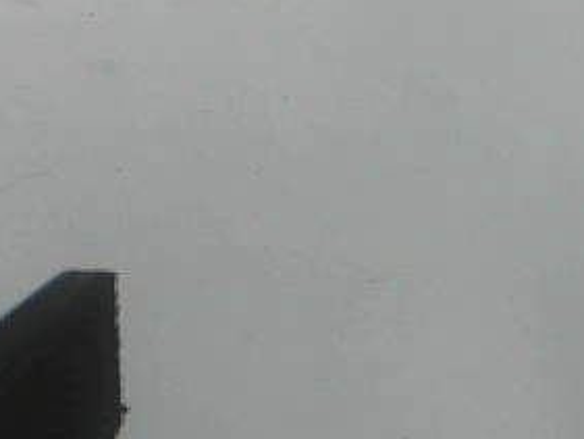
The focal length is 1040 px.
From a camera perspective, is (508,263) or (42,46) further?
(42,46)

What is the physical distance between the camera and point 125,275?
42.1 cm

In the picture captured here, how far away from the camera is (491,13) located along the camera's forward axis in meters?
0.468

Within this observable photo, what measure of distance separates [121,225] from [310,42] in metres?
0.119

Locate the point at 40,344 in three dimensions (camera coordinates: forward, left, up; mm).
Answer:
(102, 23, -11)

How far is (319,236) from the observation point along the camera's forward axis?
0.415 m

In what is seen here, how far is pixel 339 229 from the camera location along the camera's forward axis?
0.416m

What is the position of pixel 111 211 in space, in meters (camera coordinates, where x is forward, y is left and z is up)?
(0.439, 0.073, 0.004)

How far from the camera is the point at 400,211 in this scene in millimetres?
416

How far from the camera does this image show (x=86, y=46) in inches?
19.45

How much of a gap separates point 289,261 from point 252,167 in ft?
0.162

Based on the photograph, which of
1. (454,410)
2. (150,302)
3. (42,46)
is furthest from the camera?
(42,46)

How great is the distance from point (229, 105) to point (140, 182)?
2.01 inches

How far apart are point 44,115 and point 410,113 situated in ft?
0.532

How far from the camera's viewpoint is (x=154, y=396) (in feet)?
1.283

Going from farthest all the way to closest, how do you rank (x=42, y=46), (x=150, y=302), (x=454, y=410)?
(x=42, y=46)
(x=150, y=302)
(x=454, y=410)

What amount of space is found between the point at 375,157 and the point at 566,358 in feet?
0.380

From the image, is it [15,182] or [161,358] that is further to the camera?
[15,182]

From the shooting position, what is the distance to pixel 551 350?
373mm

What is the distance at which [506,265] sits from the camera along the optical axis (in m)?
0.395

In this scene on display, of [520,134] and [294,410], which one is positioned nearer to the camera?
[294,410]

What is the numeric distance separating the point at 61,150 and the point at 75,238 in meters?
0.047

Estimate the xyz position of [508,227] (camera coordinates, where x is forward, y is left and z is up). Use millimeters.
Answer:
(403, -84, -4)
